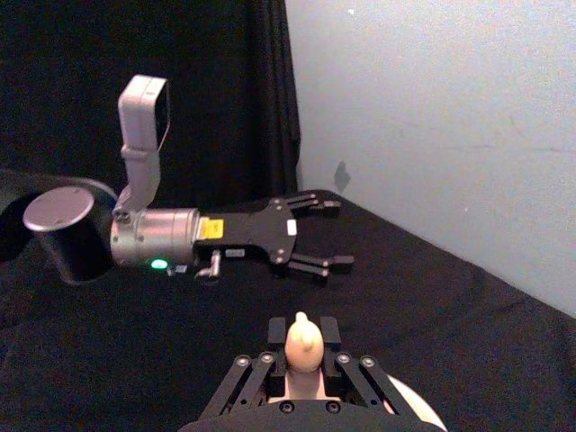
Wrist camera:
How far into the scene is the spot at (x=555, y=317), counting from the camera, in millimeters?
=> About 390mm.
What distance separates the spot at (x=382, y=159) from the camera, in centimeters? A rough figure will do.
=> About 65cm.
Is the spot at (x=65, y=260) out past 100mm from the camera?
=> Yes.
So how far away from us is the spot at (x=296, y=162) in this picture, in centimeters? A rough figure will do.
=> About 99cm.
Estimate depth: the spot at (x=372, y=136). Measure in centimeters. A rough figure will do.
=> About 66cm.
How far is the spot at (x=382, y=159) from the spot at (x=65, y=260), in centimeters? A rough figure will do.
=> About 53cm.
